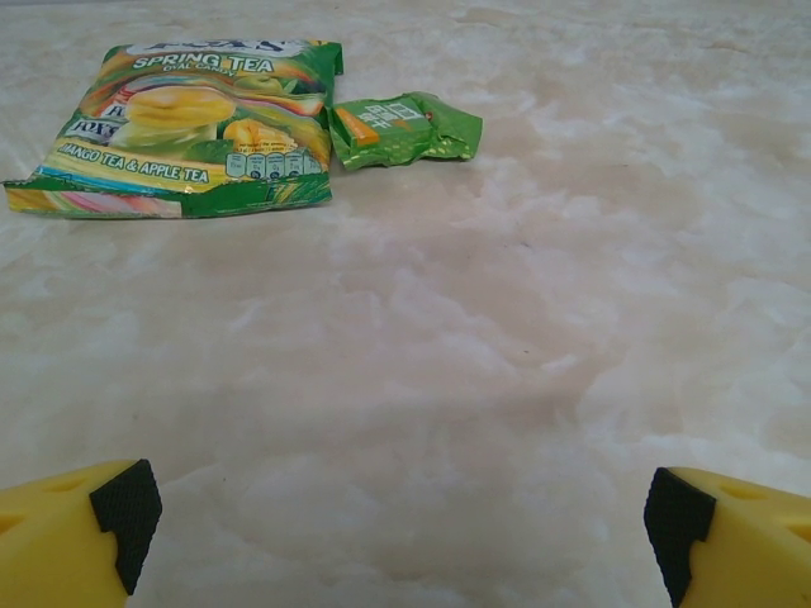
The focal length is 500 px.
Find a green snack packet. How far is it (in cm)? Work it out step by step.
Position in the image: (401, 129)
Opposite edges: (331, 135), (482, 121)
Span in the image = √((482 − 331)² + (135 − 121)²) = 152 px
True span ≈ 7.7 cm
Depth = focal length × true span / span in the image = 500 × 7.7 / 152 = 25.3 cm
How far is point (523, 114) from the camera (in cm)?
27.2
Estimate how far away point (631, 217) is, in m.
0.221
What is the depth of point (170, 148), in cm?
21.7
